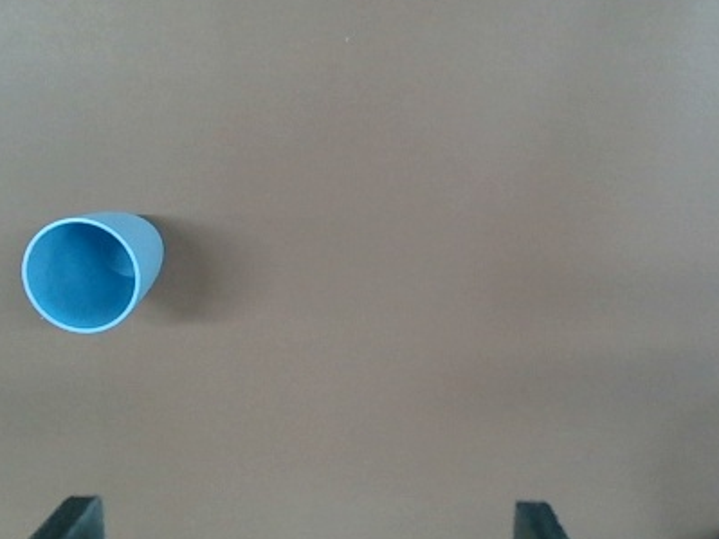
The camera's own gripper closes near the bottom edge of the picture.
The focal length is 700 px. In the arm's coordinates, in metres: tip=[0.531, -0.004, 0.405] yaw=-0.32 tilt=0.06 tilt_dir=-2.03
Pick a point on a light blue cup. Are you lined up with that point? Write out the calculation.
Light blue cup: pixel (91, 265)
Spot straight below the gripper: (347, 250)
Gap right in the picture ≈ -0.196 m
Gap up in the picture ≈ -0.005 m
Picture right, in the arm's axes = (cos(yaw), sin(yaw)) = (cos(-0.32), sin(-0.32)) = (0.949, -0.315)
Picture up, in the arm's axes = (-sin(yaw), cos(yaw)) = (0.315, 0.949)
Move = gap right · picture right + gap up · picture up = -0.196 · (0.949, -0.315) + (-0.005) · (0.315, 0.949) = (-0.188, 0.057) m
New position = tip + move = (0.531, -0.004) + (-0.188, 0.057) = (0.343, 0.053) m
Distance to move = √((-0.188)² + 0.057²) = 0.196 m
Lined up (within 0.02 m)? 0.196 ≥ 0.02, so no
